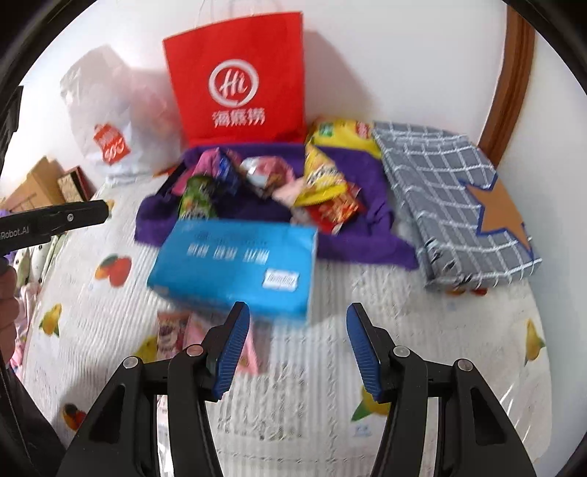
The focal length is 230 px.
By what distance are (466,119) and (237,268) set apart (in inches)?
23.44

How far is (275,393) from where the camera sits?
0.173 metres

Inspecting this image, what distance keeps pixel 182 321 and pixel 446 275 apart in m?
0.281

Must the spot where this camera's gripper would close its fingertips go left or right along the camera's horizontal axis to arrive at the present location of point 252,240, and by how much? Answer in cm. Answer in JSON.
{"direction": "left", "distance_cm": 4.2}

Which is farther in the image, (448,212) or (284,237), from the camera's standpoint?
(448,212)

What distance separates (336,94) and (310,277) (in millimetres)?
403

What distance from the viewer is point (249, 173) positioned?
280 millimetres

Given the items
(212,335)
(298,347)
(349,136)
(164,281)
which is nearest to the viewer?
(212,335)

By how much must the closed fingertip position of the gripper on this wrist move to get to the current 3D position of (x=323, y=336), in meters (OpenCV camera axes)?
(0.023, 0.047, 0.079)

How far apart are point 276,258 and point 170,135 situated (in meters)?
0.374

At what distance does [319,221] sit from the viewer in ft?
0.904

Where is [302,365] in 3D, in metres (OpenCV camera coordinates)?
(0.004, 0.107, 0.190)

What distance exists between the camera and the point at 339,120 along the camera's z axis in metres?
0.402

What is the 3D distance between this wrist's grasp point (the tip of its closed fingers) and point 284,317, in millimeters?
54

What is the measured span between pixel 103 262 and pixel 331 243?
1.131 feet

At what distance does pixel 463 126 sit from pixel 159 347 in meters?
0.701

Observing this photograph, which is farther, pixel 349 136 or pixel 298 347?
pixel 349 136

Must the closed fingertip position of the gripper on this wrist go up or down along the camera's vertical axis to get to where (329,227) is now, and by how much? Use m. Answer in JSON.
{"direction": "up", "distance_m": 0.064}

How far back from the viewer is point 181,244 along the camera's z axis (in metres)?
0.201

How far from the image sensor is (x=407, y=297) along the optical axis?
228 millimetres

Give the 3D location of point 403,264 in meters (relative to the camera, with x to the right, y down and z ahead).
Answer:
(0.125, 0.017, 0.250)

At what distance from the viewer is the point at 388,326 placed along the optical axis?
210 mm

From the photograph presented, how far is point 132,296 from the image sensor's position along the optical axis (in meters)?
0.229

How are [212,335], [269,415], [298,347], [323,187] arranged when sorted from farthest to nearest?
1. [323,187]
2. [298,347]
3. [269,415]
4. [212,335]

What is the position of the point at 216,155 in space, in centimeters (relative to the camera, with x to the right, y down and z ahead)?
(-12.0, -13.9, 29.6)

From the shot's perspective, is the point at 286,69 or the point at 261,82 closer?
the point at 286,69

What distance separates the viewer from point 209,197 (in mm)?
265
